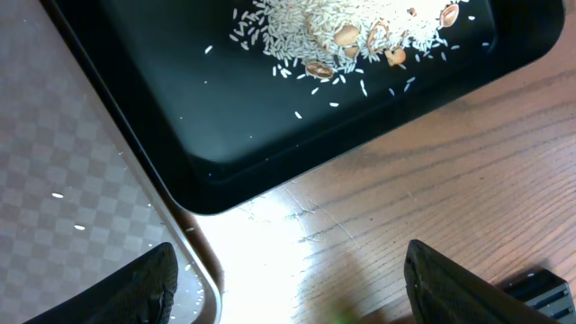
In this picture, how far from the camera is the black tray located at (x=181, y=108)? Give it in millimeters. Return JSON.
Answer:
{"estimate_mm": 208}
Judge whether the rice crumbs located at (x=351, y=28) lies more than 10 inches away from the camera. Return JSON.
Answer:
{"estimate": false}
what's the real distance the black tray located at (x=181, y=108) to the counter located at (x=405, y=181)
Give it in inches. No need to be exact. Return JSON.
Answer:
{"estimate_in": 7}
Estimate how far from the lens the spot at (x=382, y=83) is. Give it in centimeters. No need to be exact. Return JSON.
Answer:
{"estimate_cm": 22}
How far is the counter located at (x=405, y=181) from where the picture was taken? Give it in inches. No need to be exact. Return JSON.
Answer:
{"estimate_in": 9}
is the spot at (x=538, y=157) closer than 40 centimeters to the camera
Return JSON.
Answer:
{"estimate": true}
